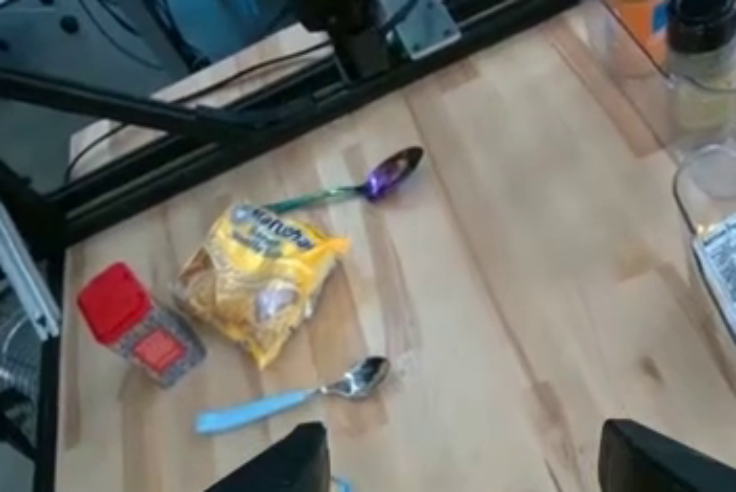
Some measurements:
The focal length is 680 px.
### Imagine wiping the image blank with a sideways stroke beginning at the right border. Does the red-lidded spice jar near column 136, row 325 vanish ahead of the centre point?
no

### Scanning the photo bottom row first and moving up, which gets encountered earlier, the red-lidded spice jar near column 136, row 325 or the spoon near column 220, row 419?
the spoon

